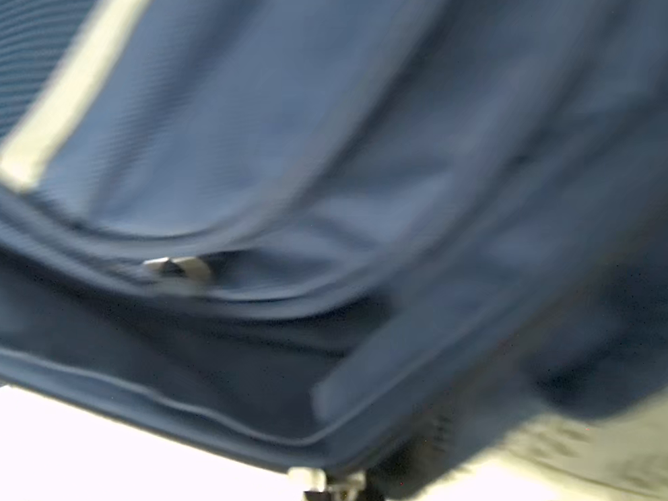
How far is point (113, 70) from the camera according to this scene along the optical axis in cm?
7.4

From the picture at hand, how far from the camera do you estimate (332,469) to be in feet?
0.30

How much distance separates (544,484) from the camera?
0.14 meters

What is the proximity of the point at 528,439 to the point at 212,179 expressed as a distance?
128 mm

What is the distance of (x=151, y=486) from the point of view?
183 millimetres

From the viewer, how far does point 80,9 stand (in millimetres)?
76

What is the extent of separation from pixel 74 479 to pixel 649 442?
8.47 inches

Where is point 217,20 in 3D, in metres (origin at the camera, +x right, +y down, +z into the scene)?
(-0.018, -0.034, 0.072)

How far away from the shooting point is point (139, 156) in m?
0.08

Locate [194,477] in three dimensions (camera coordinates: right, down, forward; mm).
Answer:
(-53, 82, 178)

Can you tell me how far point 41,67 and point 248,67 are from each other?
0.04 metres

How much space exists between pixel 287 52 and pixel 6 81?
0.05m

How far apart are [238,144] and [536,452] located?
13.2 centimetres

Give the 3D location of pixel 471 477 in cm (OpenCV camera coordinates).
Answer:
(4.6, 7.0, 15.0)

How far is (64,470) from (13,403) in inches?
1.49

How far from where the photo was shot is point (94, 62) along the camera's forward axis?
7.5cm

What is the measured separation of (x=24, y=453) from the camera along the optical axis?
0.20 meters

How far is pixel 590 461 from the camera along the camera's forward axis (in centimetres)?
14.0
